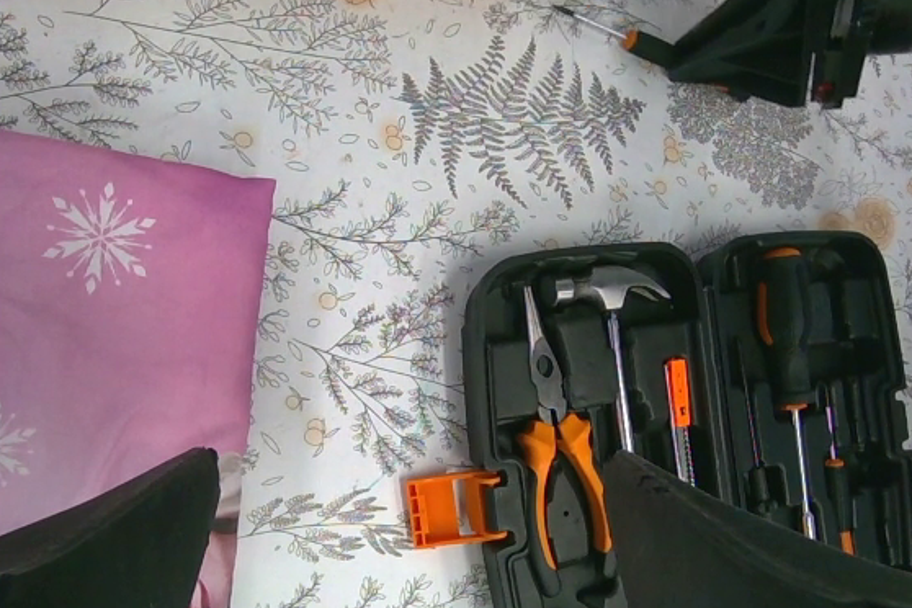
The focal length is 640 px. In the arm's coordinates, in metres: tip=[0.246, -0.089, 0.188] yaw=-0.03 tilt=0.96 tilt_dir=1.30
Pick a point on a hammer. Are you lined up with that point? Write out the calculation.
Hammer: at (610, 283)
Going straight down, the gripper lands at: (299, 436)
Offset right in the image ≈ 0.166 m
Offset up in the image ≈ 0.083 m
Image right, in the arm's axes = (cos(yaw), sin(yaw)) = (cos(-0.03), sin(-0.03)) = (1.000, -0.030)
Image up, in the arm's axes = (-sin(yaw), cos(yaw)) = (0.030, 1.000)
Move = offset right × image right + offset up × image up = 0.166 × (1.000, -0.030) + 0.083 × (0.030, 1.000) = (0.168, 0.078) m
New position = tip + move = (0.246, -0.089) + (0.168, 0.078) = (0.414, -0.011) m
Length of the move = √(0.168² + 0.078²) = 0.185 m
Lined up (within 0.02 m)? 0.185 ≥ 0.02, so no
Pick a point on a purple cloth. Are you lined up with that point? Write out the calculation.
Purple cloth: at (80, 283)
Going straight down, the gripper lands at: (299, 436)
Offset right in the image ≈ -0.094 m
Offset up in the image ≈ 0.063 m
Image right, in the arm's axes = (cos(yaw), sin(yaw)) = (cos(-0.03), sin(-0.03)) = (1.000, -0.030)
Image up, in the arm's axes = (-sin(yaw), cos(yaw)) = (0.030, 1.000)
Move = offset right × image right + offset up × image up = -0.094 × (1.000, -0.030) + 0.063 × (0.030, 1.000) = (-0.092, 0.066) m
New position = tip + move = (0.246, -0.089) + (-0.092, 0.066) = (0.154, -0.023) m
Length of the move = √((-0.092)² + 0.066²) = 0.113 m
Lined up (within 0.02 m)? 0.113 ≥ 0.02, so no
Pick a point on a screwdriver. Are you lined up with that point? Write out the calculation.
Screwdriver: at (785, 312)
Going straight down, the gripper lands at: (299, 436)
Offset right in the image ≈ 0.283 m
Offset up in the image ≈ 0.072 m
Image right, in the arm's axes = (cos(yaw), sin(yaw)) = (cos(-0.03), sin(-0.03)) = (1.000, -0.030)
Image up, in the arm's axes = (-sin(yaw), cos(yaw)) = (0.030, 1.000)
Move = offset right × image right + offset up × image up = 0.283 × (1.000, -0.030) + 0.072 × (0.030, 1.000) = (0.285, 0.064) m
New position = tip + move = (0.246, -0.089) + (0.285, 0.064) = (0.531, -0.025) m
Length of the move = √(0.285² + 0.064²) = 0.292 m
Lined up (within 0.02 m)? 0.292 ≥ 0.02, so no
